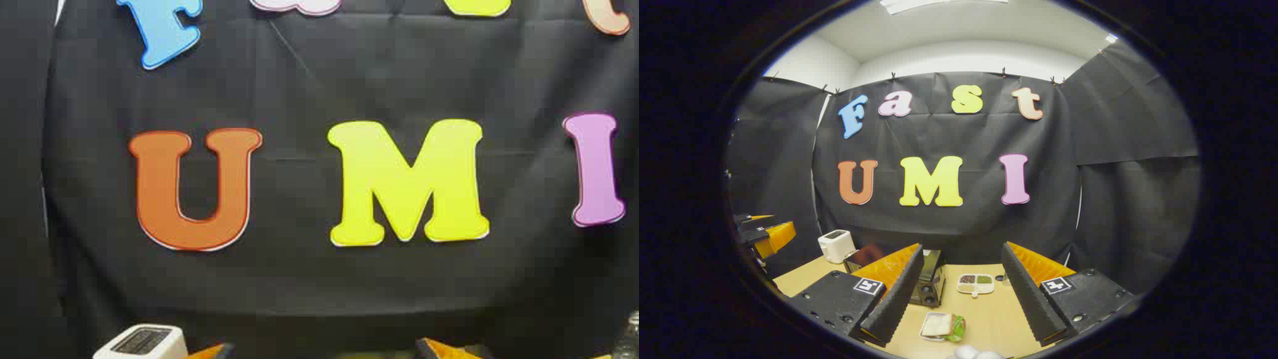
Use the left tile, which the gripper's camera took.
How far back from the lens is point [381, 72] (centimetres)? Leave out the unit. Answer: 81.5
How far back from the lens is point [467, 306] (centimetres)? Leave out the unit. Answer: 72.0
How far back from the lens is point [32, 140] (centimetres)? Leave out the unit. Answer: 74.0
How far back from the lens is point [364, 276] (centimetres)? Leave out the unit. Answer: 74.1
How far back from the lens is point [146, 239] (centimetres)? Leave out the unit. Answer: 76.8
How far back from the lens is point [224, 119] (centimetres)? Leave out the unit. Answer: 80.9
